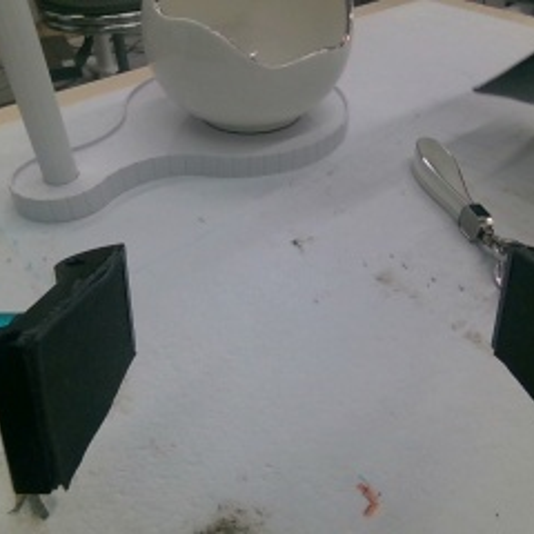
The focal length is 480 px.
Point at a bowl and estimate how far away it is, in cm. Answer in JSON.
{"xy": [245, 56], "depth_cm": 26.6}
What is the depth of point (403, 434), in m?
0.18
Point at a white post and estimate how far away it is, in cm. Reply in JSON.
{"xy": [47, 134], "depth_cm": 26.3}
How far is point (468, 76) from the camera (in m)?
0.45
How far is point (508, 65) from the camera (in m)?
0.47
